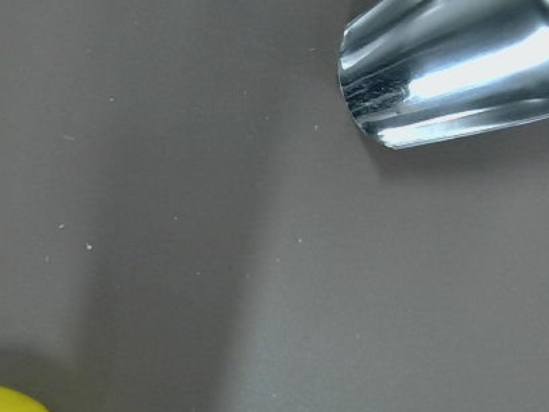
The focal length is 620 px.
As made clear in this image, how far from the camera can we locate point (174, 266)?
0.349 m

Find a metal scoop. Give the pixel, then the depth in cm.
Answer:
(495, 34), 30.1 cm

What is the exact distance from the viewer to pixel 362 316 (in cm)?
34.1

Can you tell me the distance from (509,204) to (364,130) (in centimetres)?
8.7

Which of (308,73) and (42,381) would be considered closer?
(308,73)

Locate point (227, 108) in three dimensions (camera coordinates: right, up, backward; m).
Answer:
(-0.026, 0.053, -0.341)

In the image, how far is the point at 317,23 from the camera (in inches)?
13.15

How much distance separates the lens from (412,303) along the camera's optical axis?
1.108 feet

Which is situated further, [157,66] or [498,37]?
[157,66]

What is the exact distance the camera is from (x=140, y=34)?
34.3cm

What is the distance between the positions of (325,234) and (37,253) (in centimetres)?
16.2

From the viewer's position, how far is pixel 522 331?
33.3 centimetres

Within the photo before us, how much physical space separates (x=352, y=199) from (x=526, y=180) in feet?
0.306

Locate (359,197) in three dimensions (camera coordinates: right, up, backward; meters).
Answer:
(0.046, 0.004, -0.337)

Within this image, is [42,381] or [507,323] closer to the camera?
[507,323]

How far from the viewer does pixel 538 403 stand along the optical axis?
1.096ft

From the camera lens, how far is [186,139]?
344 millimetres

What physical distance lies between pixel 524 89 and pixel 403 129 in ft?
0.202
